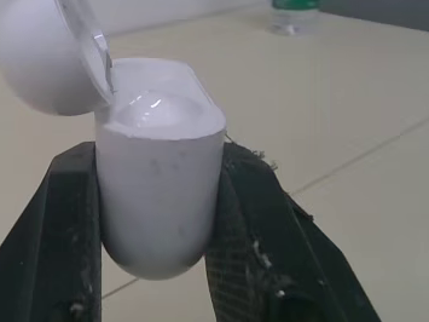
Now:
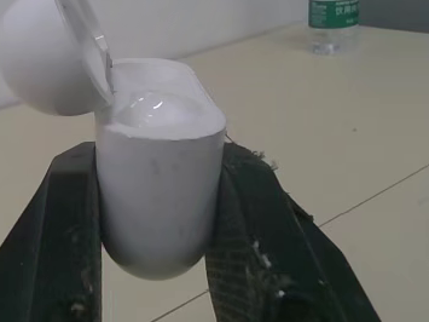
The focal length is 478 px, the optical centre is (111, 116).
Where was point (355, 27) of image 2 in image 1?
[316, 11]
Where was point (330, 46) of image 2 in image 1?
[290, 28]
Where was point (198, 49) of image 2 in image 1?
[163, 22]
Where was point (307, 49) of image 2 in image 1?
[269, 29]
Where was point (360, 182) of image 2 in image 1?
[325, 155]
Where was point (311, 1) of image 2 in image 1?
out of view
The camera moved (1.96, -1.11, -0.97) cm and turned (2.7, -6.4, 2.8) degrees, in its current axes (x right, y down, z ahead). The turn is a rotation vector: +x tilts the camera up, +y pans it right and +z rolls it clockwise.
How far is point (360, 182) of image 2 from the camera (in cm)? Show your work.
Match in image 1: (325, 155)
Lens distortion: small
Without the rotation = (325, 155) rotated by (-2.7, 6.4, -2.8) degrees = (396, 168)
Shift in x = 396 − 360 = 36 px
Pixels from centre = 396 − 111 = 285 px
Depth = (focal length × move right − pixels from centre × move ahead) ÷ shift = (478 × 1.96 − 285 × (-0.97)) ÷ 36 = (936.88 − (-276.45)) ÷ 36 = 1213.33 ÷ 36 = 33.7 cm
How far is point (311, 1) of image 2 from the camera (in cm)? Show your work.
Match in image 1: out of view, so can't triangulate
Depth by eye ≈ 62.1 cm
